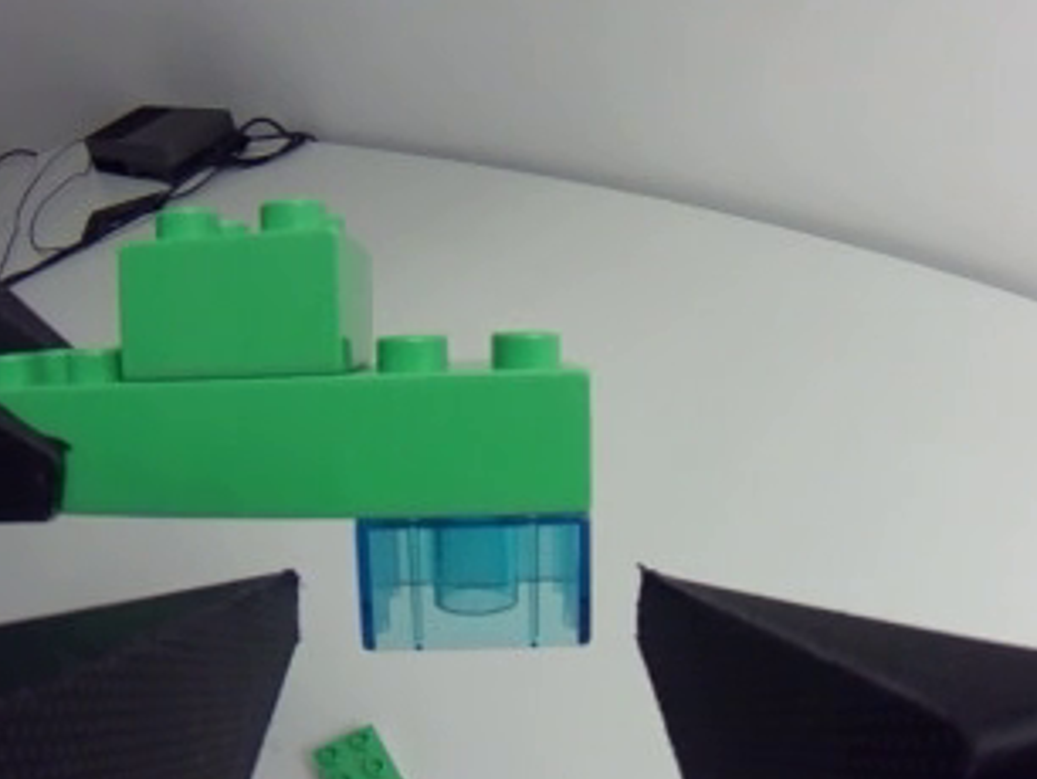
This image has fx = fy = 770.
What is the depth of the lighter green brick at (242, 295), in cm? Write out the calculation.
True span ~ 2.0 cm
Opposite edges: (239, 223), (246, 378)
Apparent span = sqrt((246 - 239)**2 + (378 - 223)**2) = 155 px
Distance from the camera = focal length * true span / apparent span = 770 * 2.0 / 155 = 9.9 cm
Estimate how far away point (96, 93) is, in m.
1.168
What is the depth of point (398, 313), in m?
0.599
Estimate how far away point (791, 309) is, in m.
0.533
